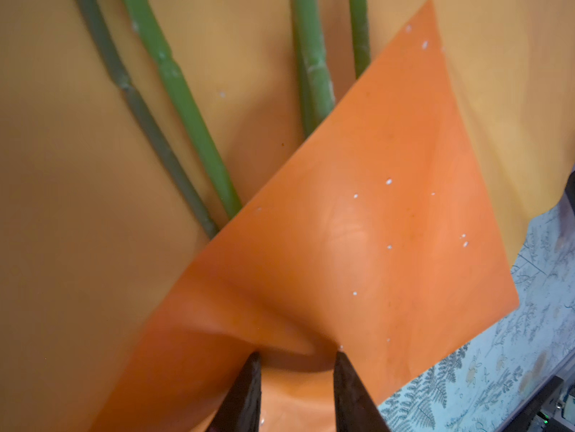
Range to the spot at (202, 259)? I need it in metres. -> 0.077 metres.
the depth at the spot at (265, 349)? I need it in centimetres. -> 9.3 centimetres.
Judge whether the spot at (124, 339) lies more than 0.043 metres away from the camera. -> Yes.
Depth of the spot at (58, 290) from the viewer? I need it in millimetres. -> 65 millimetres.
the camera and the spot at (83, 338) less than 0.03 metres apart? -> No.
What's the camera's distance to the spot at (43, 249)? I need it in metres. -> 0.062 metres.
